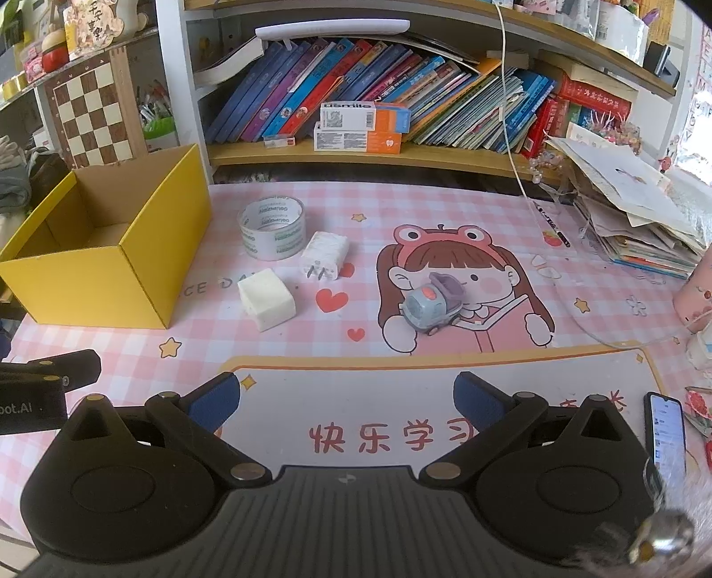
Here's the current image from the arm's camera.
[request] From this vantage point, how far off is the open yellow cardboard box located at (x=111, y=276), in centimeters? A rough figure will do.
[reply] About 25 centimeters.
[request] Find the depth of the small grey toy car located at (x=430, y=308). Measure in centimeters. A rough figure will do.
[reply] About 30 centimeters.
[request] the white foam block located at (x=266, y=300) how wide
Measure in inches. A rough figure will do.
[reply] About 2 inches.
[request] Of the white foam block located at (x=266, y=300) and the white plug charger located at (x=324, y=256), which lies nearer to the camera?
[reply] The white foam block.
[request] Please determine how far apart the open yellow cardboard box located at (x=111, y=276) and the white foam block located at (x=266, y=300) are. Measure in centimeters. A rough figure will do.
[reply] About 15 centimeters.
